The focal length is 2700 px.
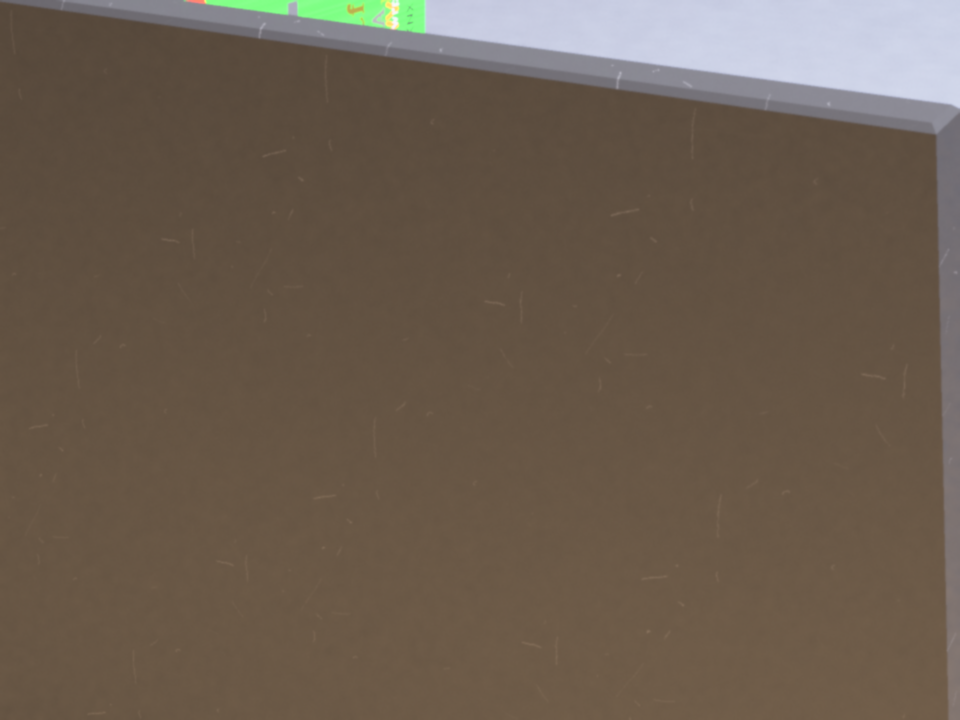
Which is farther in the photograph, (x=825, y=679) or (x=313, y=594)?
(x=313, y=594)

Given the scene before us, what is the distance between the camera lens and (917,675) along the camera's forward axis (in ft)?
1.214

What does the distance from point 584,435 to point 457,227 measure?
0.114ft

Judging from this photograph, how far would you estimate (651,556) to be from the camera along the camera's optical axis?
0.387 metres

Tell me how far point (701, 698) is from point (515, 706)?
0.035 m

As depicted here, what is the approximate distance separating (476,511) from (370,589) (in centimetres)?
2.9

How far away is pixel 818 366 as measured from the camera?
13.99 inches

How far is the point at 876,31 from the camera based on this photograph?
4515 mm

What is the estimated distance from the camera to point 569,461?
0.387 meters

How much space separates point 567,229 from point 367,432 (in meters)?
0.056

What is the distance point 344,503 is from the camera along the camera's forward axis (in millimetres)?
416

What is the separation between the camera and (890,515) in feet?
1.181

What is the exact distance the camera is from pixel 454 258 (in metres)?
0.381

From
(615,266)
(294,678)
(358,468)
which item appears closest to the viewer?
(615,266)

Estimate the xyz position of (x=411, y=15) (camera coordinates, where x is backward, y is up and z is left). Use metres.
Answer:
(-0.862, 0.110, 0.022)

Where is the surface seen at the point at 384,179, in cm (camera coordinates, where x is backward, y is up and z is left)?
(-38.1, 2.6, 1.4)

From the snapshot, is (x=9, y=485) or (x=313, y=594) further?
(x=9, y=485)

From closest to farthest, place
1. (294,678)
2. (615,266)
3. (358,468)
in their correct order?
1. (615,266)
2. (358,468)
3. (294,678)

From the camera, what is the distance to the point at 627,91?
0.352 meters

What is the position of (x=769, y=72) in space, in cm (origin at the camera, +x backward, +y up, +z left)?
(-421.2, 44.9, -45.2)

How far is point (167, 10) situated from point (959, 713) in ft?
0.496

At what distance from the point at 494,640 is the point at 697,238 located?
0.085 meters
